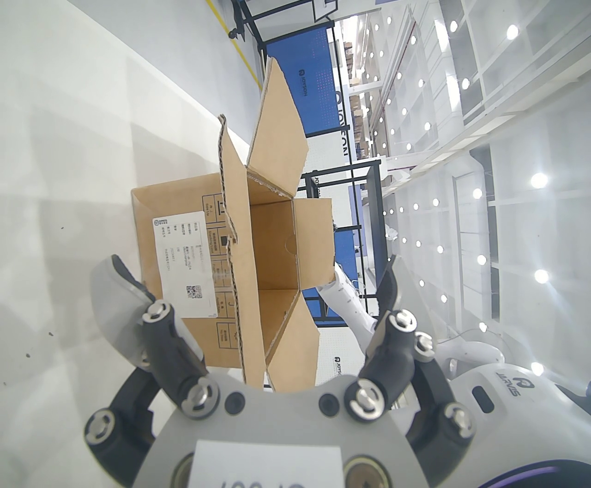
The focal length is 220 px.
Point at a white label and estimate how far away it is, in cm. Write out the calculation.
Pixel: (181, 236)
Opposite edges: (177, 214), (191, 317)
Apparent span = √((191 − 177)² + (317 − 214)²) = 104 px
Real span ≈ 12.7 cm
Distance = focal length × real span / apparent span = 220 × 12.7 / 104 = 26.9 cm
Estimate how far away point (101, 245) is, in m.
0.24
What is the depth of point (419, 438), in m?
0.06
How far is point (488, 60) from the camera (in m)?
2.85
